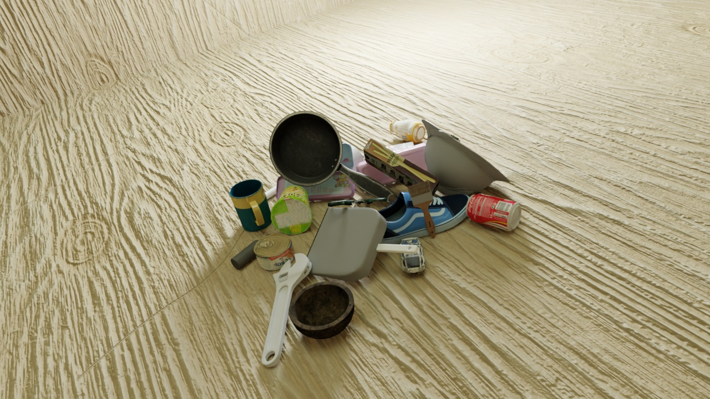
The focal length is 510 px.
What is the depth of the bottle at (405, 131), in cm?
149.5
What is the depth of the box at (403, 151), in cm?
133.6
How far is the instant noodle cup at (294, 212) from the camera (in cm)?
124.2
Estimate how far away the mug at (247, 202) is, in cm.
124.8
